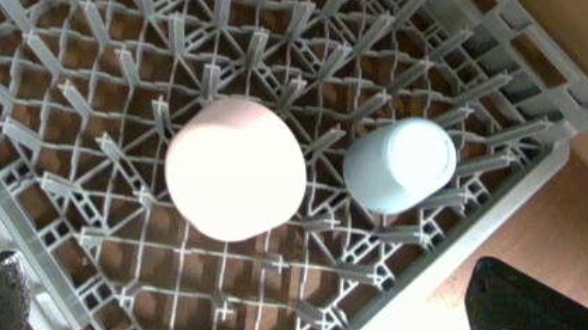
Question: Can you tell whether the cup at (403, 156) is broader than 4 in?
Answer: no

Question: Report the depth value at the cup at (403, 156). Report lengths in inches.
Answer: 13.6 in

